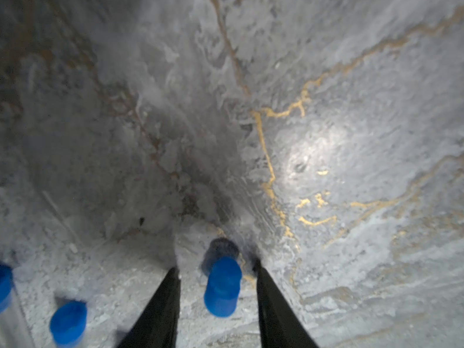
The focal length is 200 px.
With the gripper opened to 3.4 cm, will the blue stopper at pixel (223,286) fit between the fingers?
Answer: Yes.
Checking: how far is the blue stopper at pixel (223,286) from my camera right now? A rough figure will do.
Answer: 9 cm.
